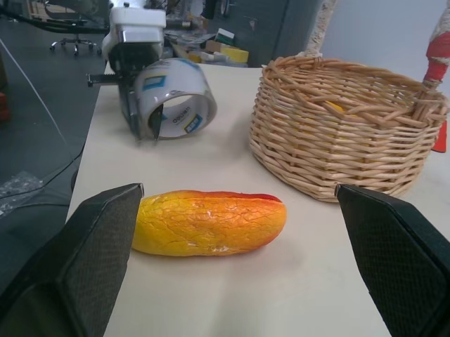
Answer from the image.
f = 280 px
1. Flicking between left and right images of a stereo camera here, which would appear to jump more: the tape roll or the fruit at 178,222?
The fruit.
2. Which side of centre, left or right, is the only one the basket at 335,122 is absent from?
Left.
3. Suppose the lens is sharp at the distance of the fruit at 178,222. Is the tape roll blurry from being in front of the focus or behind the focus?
Behind the focus.
